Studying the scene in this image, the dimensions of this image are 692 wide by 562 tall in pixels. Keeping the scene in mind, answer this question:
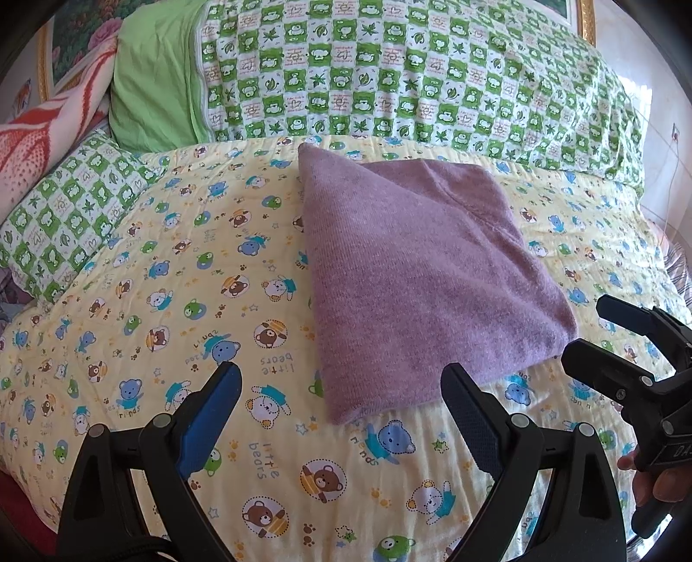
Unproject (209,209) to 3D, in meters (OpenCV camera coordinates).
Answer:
(-0.202, -0.122, 0.361)

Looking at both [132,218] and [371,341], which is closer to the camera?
[371,341]

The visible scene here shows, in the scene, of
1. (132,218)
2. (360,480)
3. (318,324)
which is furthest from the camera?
(132,218)

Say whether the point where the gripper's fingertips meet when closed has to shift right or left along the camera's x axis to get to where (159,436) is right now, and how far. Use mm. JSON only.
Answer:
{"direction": "left", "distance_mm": 55}

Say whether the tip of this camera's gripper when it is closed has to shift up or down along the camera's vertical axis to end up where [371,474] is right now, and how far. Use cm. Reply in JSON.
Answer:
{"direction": "down", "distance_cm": 9.7}

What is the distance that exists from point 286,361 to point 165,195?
1.271 feet

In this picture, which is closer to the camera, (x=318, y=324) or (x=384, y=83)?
(x=318, y=324)

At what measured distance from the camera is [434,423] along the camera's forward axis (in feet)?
0.59

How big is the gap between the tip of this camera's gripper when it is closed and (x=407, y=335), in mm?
77

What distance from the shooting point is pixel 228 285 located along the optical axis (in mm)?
278

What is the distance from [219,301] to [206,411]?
0.680ft

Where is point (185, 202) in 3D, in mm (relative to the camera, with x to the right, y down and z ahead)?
(-261, -145, 374)

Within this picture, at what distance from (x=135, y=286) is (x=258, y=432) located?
0.25m

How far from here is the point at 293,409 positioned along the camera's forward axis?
0.631 ft

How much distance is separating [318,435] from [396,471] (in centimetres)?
6.5

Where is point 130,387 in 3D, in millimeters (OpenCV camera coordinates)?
(-206, 97, 187)

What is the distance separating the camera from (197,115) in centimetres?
39.1

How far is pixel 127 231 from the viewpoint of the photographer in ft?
1.10

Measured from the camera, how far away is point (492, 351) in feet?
0.60

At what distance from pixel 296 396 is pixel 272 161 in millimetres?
385

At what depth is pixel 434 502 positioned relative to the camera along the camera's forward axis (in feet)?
0.44

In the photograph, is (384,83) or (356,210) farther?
(384,83)

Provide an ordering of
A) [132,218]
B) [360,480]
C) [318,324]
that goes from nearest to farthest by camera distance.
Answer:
[360,480], [318,324], [132,218]

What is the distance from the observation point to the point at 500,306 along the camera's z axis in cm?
18.8

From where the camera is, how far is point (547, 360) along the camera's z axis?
0.21 m

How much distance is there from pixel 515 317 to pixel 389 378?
0.392ft

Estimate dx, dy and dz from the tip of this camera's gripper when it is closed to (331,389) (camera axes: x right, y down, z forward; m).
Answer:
(-0.006, 0.034, 0.044)
